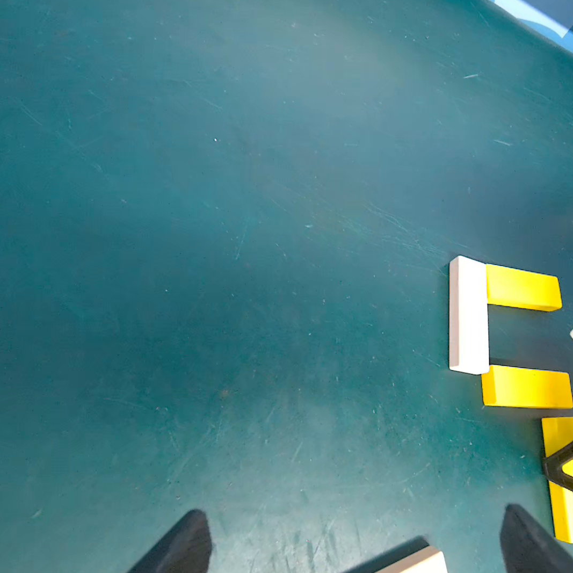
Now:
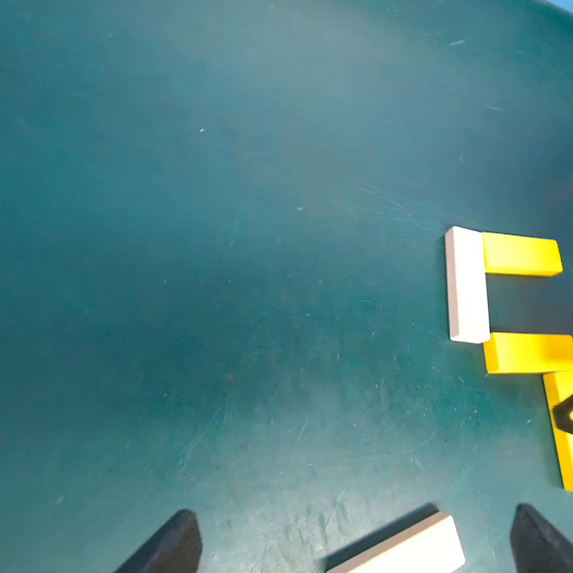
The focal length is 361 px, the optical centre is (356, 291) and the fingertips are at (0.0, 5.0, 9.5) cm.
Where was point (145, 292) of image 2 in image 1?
[145, 300]
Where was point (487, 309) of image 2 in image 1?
[487, 340]
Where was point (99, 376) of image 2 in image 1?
[91, 384]
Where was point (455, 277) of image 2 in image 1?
[457, 307]
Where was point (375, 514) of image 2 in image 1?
[364, 545]
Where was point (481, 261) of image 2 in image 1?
[484, 292]
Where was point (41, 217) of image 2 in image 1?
[44, 215]
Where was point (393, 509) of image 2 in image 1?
[383, 541]
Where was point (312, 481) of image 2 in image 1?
[302, 507]
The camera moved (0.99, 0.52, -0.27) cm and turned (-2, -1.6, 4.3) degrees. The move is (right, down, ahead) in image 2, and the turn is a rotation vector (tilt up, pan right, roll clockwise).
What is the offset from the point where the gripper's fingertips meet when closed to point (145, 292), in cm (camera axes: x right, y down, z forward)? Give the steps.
Match in image 1: (145, 300)
Lens distortion: small
With the camera's turn undone = (145, 300) rotated by (2, 1.6, -4.3) degrees = (159, 303)
Parallax in x = 159 − 145 = 14 px
Pixels from centre = 159 − 356 = -197 px
Depth = (focal length × move right − pixels from centre × move ahead) ÷ parallax = (361 × 0.99 − (-197) × (-0.27)) ÷ 14 = (357.39 − 53.19) ÷ 14 = 304.2 ÷ 14 = 21.7 cm
Right of the camera = (x − centre x) × depth ÷ focal length = (145 − 356) × 21.7 ÷ 361 = -12.7 cm
Down from the camera = (y − centre y) × depth ÷ focal length = (292 − 291) × 21.7 ÷ 361 = 0.1 cm
From the fingertips = (right, down, depth) − fingertips = (-12.7, 0.1, 21.7) − (0.0, 5.0, 9.5) = (-12.7, -4.9, 12.2) cm
Would the fingertips close on that exact spot? no
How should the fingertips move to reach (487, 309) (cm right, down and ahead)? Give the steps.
Match in image 1: (487, 340)
Lens distortion: small
With the camera's turn undone = (487, 340) rotated by (2, 1.6, -4.3) degrees = (501, 317)
Parallax in x = 501 − 487 = 14 px
Pixels from centre = 501 − 356 = 145 px
Depth = (focal length × move right − pixels from centre × move ahead) ÷ parallax = (361 × 0.99 − 145 × (-0.27)) ÷ 14 = (357.39 − (-39.15)) ÷ 14 = 396.54 ÷ 14 = 28.3 cm
Right of the camera = (x − centre x) × depth ÷ focal length = (487 − 356) × 28.3 ÷ 361 = 10.3 cm
Down from the camera = (y − centre y) × depth ÷ focal length = (309 − 291) × 28.3 ÷ 361 = 1.4 cm
From the fingertips = (right, down, depth) − fingertips = (10.3, 1.4, 28.3) − (0.0, 5.0, 9.5) = (10.3, -3.6, 18.8) cm
Would the fingertips close on that exact spot? no
